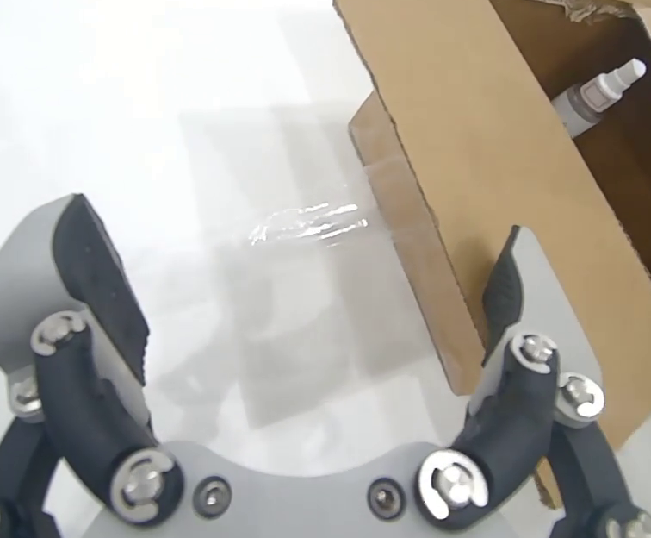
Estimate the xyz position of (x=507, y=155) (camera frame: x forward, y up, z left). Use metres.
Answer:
(0.175, 0.048, -0.078)

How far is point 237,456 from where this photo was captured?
250mm

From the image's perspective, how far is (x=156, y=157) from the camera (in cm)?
27.8

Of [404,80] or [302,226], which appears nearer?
[404,80]

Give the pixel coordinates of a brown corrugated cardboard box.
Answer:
(428, 96)

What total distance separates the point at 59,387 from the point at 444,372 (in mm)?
289

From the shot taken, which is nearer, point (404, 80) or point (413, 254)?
point (404, 80)

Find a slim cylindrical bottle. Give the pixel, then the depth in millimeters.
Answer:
[589, 96], 330 millimeters

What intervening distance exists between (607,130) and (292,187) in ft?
1.046

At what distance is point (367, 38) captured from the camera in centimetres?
15.7

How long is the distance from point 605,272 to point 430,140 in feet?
0.310

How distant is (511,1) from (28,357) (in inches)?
12.43

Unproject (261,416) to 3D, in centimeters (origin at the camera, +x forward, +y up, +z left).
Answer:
(26.2, -8.9, 3.9)

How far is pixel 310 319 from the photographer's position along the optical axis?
0.292 meters

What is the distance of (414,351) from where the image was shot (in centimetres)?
31.8

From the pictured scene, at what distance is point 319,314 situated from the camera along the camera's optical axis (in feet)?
0.970

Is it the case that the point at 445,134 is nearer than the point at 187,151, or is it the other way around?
the point at 445,134

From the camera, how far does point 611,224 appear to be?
0.624 feet

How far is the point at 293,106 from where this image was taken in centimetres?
34.1
